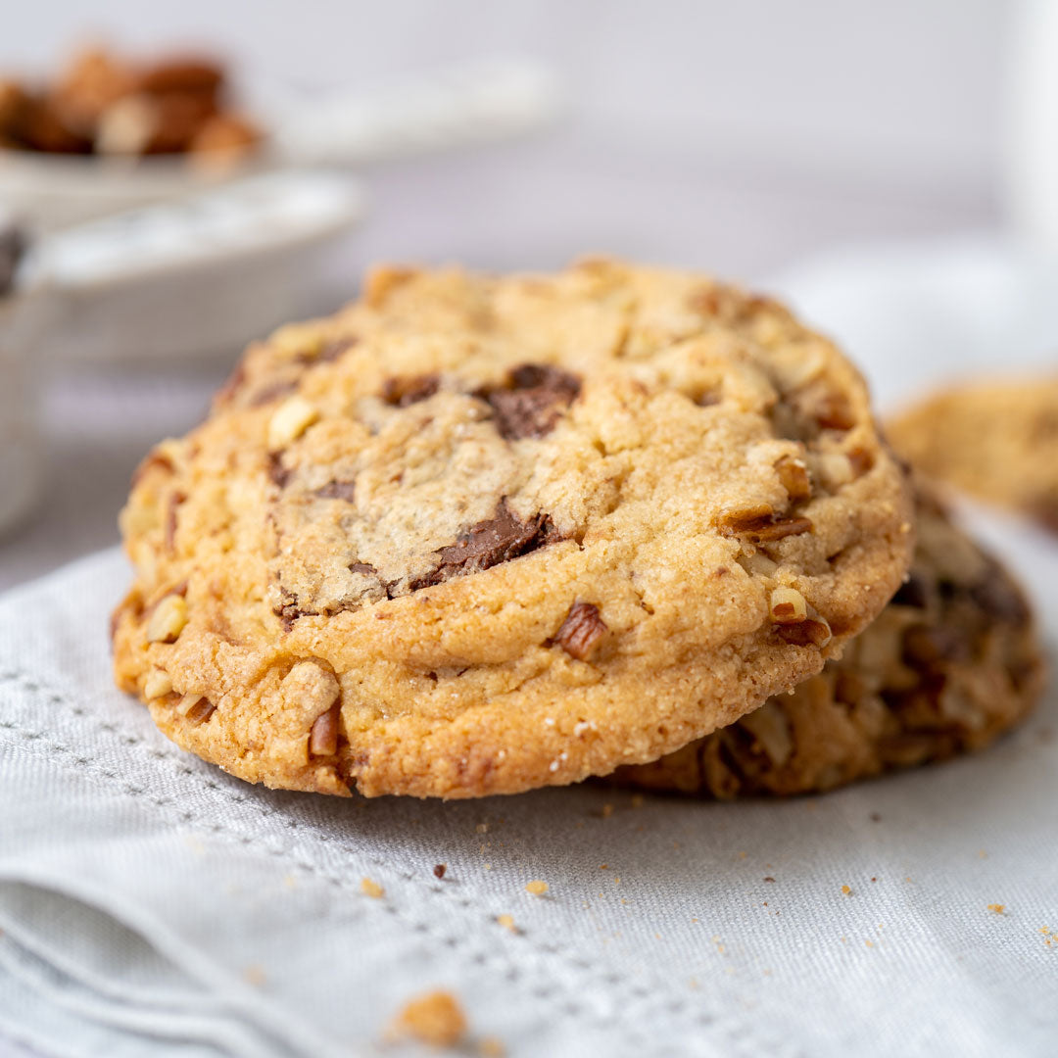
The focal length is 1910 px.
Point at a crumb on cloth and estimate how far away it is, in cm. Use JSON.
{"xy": [432, 1020], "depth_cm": 17.5}
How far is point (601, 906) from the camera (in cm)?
19.9
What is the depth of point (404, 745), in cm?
19.5
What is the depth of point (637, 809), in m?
0.216
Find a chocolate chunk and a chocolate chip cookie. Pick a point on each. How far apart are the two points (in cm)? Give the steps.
Chocolate chunk: at (490, 545), depth ≈ 20.4 cm
Chocolate chip cookie: at (506, 533), depth ≈ 20.5 cm
Gap in the image plane ≈ 0.2 cm
Depth gap = 20.5 − 20.4 = 0.1 cm
Straight-line distance = √(gap in the image plane² + depth gap²) = √(0.2² + 0.1²) = 0.2 cm
